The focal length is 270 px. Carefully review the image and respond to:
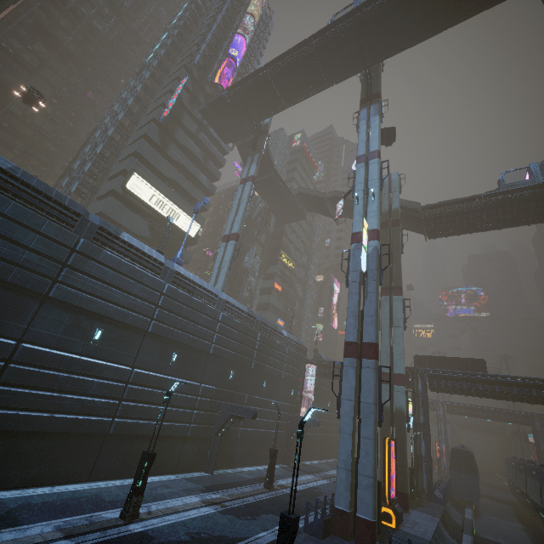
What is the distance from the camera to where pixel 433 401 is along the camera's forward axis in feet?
173

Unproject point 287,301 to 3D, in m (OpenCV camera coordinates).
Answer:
(3.08, 5.75, 53.31)

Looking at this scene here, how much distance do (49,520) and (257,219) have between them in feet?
147

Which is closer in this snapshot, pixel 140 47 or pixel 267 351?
pixel 267 351

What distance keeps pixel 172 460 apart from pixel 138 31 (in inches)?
3359

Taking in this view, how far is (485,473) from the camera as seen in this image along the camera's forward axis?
260 feet

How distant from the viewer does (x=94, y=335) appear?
1565 cm

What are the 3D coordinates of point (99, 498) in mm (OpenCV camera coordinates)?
(-8322, 10898, 13086)

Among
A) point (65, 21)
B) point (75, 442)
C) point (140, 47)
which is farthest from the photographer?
point (140, 47)

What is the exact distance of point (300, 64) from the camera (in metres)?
31.7

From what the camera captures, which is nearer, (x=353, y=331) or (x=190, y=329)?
(x=353, y=331)

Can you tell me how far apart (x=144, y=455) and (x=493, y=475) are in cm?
10860

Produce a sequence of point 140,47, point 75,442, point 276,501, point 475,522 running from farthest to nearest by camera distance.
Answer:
point 140,47 → point 475,522 → point 276,501 → point 75,442

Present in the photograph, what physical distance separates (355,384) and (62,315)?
1730cm

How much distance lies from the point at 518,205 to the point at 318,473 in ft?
117

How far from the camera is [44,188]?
48.6ft

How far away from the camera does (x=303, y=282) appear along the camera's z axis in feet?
204

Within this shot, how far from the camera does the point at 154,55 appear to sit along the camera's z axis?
42.8 meters

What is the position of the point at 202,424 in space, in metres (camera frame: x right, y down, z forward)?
(-5.44, 11.99, 21.38)

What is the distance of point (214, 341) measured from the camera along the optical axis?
23.0 m

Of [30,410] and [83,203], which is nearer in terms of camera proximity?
[30,410]

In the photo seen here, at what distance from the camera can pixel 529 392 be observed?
25594mm

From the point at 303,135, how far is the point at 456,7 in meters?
43.7
